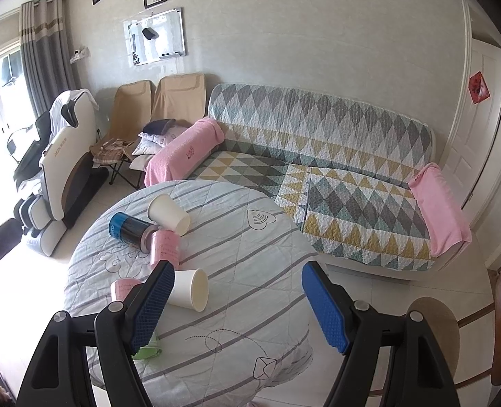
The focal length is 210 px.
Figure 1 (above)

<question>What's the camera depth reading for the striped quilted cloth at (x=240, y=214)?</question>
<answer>49.0 cm.</answer>
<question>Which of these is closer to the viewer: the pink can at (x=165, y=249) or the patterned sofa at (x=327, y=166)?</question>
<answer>The pink can.</answer>
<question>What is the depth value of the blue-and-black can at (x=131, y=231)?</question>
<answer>38.1 cm.</answer>
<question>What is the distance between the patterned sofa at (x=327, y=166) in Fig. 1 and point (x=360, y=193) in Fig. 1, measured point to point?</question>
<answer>28.2 cm.</answer>
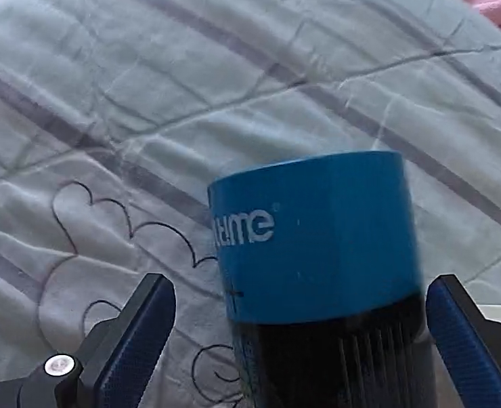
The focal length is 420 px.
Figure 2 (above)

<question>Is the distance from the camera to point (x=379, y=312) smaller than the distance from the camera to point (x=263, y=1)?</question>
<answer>Yes.</answer>
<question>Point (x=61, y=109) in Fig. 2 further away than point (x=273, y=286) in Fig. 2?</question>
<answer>Yes.</answer>
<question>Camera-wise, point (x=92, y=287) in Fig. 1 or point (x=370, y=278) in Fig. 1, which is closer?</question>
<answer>Point (x=92, y=287) in Fig. 1.</answer>
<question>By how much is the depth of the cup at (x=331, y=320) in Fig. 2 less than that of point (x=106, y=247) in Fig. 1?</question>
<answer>30.8 cm.</answer>
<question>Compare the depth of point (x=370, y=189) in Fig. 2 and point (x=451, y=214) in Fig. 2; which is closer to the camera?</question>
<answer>Point (x=370, y=189) in Fig. 2.</answer>
